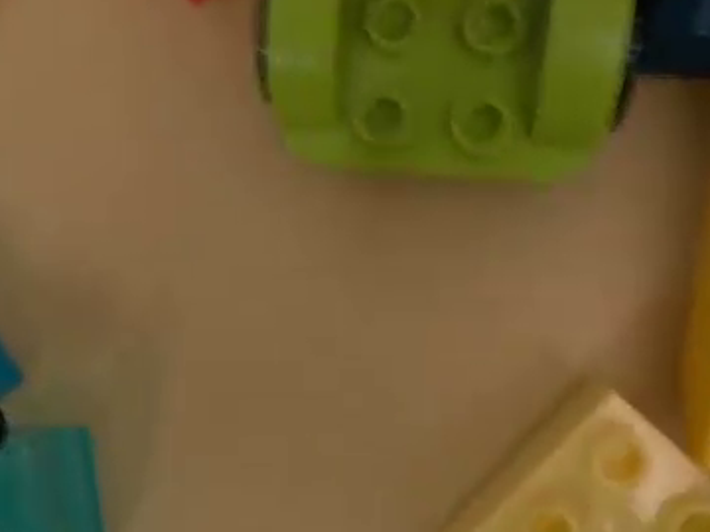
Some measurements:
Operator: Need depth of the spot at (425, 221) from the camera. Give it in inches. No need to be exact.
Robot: Approximately 6 in.
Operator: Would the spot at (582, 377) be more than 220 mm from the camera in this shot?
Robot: no
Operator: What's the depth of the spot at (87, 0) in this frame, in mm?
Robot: 167 mm from the camera.
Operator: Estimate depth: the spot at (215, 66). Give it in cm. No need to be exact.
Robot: Somewhere near 16 cm.
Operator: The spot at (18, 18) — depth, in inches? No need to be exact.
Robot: 7 in from the camera.
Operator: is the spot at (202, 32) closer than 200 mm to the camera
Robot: yes
